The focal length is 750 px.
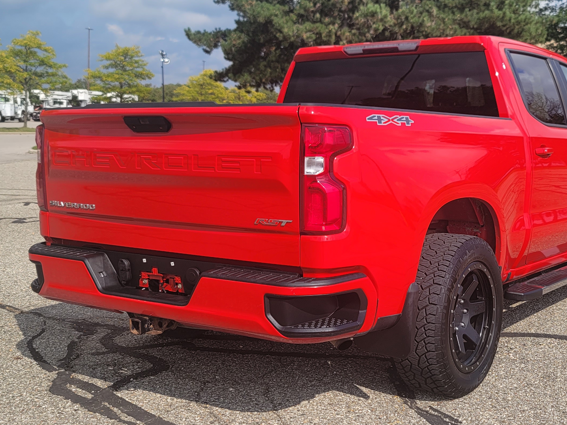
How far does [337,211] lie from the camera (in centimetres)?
296

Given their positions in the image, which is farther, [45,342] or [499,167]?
[45,342]

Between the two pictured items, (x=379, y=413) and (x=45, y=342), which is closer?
(x=379, y=413)

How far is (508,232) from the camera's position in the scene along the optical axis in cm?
404

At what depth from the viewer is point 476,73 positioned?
4.42 metres

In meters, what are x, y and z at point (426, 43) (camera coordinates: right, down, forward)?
(0.88, -1.03, 4.55)

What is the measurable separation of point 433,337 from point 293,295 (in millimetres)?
802

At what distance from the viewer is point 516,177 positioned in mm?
4032

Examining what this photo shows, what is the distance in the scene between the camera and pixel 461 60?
448 centimetres

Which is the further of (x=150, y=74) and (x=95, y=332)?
(x=150, y=74)

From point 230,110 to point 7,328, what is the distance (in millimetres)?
2609

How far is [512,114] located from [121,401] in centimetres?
260

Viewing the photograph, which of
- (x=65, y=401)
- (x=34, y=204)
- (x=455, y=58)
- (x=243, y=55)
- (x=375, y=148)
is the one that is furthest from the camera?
(x=243, y=55)

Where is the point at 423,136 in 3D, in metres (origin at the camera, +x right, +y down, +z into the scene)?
(0.62, -0.34, 3.30)

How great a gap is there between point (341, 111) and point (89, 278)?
1.49 metres

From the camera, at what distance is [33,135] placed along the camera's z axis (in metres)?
37.3

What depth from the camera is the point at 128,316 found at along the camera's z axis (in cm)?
445

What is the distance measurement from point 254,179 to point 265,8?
26.7 metres

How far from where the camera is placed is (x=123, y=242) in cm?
359

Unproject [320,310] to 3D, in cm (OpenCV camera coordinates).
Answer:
(15, 40, 304)

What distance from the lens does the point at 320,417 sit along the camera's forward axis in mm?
3392

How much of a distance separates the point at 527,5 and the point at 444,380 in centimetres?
3042

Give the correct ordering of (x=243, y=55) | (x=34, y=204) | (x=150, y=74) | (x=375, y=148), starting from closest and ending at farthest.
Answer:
1. (x=375, y=148)
2. (x=34, y=204)
3. (x=243, y=55)
4. (x=150, y=74)
